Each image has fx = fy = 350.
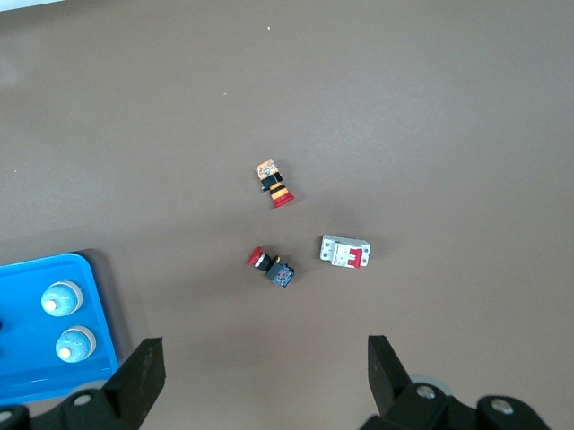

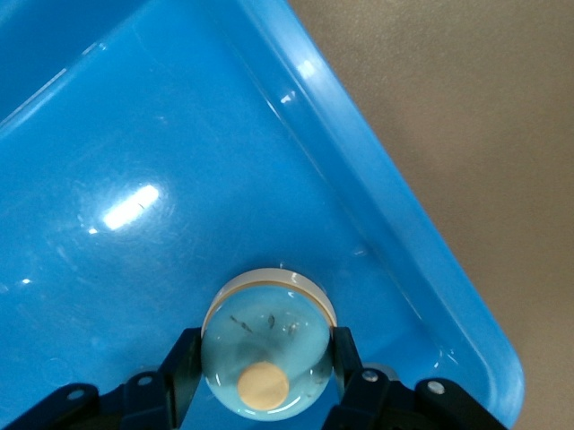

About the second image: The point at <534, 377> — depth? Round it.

7 inches.

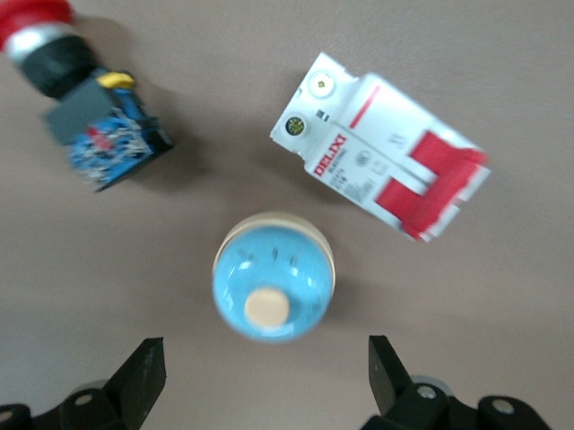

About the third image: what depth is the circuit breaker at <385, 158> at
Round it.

4 inches.

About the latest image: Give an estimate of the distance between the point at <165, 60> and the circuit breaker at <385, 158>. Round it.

5 inches.

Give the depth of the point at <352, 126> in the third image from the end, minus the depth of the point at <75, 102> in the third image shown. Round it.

17 inches.

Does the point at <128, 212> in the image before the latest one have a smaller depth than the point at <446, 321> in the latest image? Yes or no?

Yes.

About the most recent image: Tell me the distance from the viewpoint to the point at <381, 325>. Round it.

8 inches.

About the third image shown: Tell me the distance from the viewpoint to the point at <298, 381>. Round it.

8 inches.

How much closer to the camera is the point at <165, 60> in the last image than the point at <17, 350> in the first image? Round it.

20 inches.

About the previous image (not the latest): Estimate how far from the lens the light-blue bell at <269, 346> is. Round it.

5 inches.

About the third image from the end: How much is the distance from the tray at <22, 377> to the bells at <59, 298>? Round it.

9 inches.

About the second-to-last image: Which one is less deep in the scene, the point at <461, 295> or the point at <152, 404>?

The point at <152, 404>.

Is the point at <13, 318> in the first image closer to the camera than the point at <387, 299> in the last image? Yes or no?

No.

